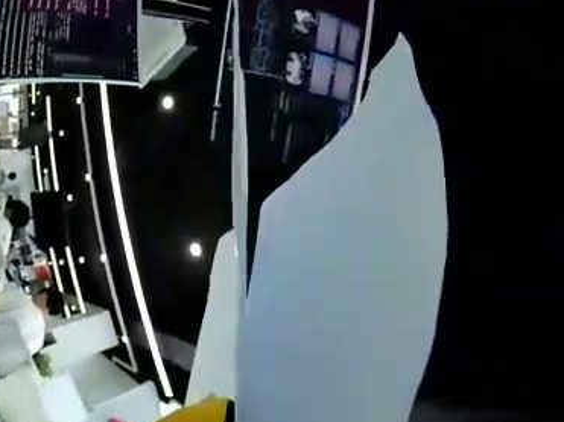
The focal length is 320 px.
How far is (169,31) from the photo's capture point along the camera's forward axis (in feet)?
8.515

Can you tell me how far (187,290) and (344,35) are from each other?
11.219 feet

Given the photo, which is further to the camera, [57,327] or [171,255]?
[57,327]

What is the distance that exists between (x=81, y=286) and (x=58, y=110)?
3893 millimetres

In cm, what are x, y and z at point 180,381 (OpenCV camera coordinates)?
(-138.4, 239.8, 386.8)

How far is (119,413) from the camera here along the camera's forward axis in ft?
3.289

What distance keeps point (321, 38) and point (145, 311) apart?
171.07 inches

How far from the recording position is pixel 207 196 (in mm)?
3138

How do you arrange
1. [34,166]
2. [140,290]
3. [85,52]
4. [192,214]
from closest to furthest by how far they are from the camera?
[85,52] → [192,214] → [140,290] → [34,166]

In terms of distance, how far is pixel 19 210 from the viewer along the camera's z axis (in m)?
1.945

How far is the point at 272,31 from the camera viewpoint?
49.6cm

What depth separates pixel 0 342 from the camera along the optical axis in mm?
1094

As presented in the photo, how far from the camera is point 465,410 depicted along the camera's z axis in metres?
1.559

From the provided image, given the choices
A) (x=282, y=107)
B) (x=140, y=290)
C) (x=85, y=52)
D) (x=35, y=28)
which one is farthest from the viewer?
(x=140, y=290)

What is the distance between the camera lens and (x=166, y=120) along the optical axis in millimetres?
3348

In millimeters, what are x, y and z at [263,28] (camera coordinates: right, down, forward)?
(-19, -316, 486)

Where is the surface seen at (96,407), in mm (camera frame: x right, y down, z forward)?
(-718, 774, 931)

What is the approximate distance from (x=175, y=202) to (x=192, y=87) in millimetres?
1289

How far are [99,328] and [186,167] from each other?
380.8 cm

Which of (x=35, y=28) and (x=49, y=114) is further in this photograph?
(x=49, y=114)

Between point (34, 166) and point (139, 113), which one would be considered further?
point (34, 166)

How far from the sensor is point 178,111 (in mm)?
3212

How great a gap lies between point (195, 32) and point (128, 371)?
5.454 meters
